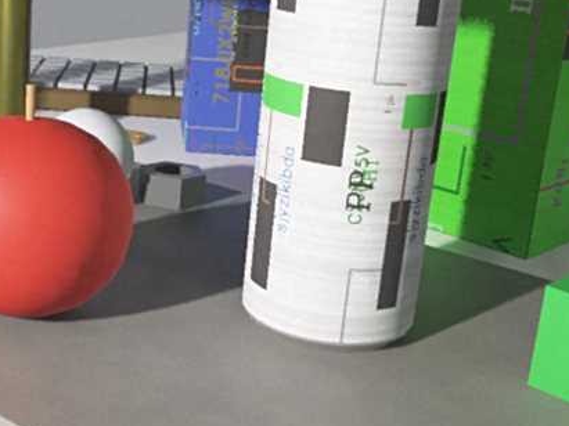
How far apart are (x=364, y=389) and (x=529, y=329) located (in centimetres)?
7.8

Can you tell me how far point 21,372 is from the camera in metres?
0.24

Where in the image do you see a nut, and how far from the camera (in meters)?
(170, 187), 0.390 meters

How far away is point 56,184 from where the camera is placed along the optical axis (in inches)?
9.85

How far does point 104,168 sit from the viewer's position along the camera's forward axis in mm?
264

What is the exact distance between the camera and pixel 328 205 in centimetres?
26.2

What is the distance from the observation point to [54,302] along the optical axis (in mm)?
261

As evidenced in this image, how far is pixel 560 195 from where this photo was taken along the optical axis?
16.26 inches

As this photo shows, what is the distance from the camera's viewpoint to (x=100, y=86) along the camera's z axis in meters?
0.60

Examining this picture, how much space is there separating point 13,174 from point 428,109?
11.4cm

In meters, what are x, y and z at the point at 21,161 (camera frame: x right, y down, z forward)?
(-0.071, -0.014, 0.250)

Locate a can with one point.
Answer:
(353, 101)

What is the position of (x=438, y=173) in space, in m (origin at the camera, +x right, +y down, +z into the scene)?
(0.068, -0.018, 0.425)

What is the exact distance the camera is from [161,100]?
1.970ft
